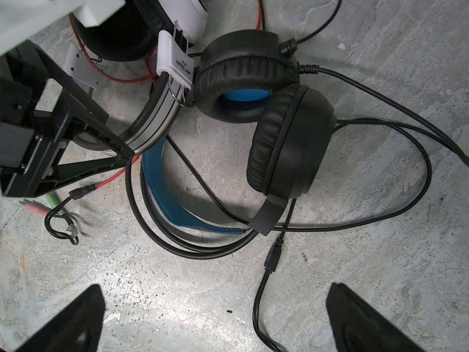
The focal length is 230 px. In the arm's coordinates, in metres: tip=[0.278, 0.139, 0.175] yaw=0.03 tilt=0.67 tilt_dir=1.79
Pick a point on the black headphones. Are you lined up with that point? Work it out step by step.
Black headphones: at (248, 65)
Where the gripper would land if it went straight down: (234, 246)
Offset right in the image ≈ 0.018 m
Offset up in the image ≈ 0.143 m
Image right, in the arm's axes = (cos(yaw), sin(yaw)) = (cos(0.03), sin(0.03)) = (1.000, 0.030)
Image up, in the arm's axes = (-sin(yaw), cos(yaw)) = (-0.030, 1.000)
Move = offset right × image right + offset up × image up = 0.018 × (1.000, 0.030) + 0.143 × (-0.030, 1.000) = (0.014, 0.144) m
Target = tip + move = (0.278, 0.139) + (0.014, 0.144) = (0.292, 0.283) m
Distance to move = √(0.014² + 0.144²) = 0.145 m
Lined up (within 0.02 m)? 0.145 ≥ 0.02, so no
